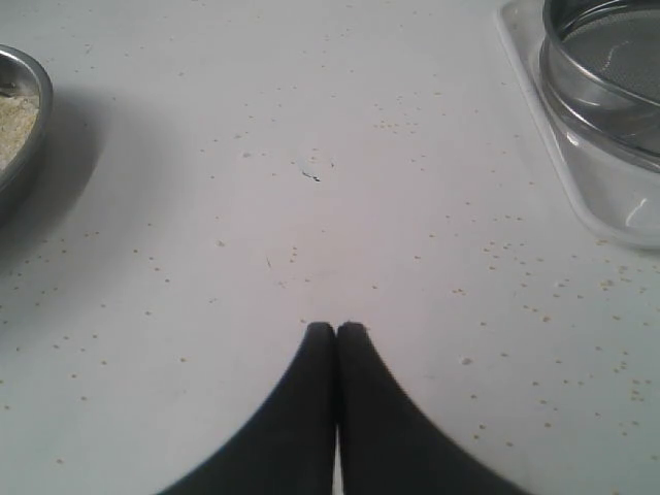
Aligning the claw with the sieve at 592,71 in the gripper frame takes 14.9 cm right and 5.1 cm up.
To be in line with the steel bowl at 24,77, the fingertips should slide 21.8 cm left.
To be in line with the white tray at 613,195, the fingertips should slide 16.3 cm right.
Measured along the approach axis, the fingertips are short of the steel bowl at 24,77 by 27.7 cm.
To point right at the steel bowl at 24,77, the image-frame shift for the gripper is up.
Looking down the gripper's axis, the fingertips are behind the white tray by 18.4 cm.
